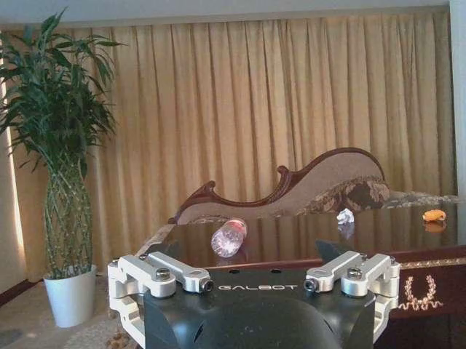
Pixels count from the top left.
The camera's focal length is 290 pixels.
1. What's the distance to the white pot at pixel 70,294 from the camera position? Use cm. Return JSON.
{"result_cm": 190.2}
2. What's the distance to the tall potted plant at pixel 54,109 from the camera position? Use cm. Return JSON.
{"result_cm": 184.1}
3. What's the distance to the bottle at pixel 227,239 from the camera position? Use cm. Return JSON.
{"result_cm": 64.1}
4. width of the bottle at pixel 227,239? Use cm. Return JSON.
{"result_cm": 6.3}
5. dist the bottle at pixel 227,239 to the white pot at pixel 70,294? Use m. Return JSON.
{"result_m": 1.784}
